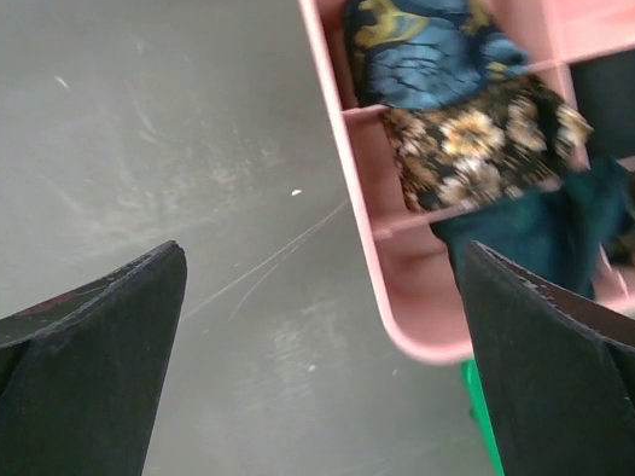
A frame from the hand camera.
width (the dark floral roll at (x=472, y=152)) (mm): 51
physical length of the dark floral roll at (x=472, y=152) (mm): 93
distance from camera to the fabric at (x=426, y=46) (mm): 217
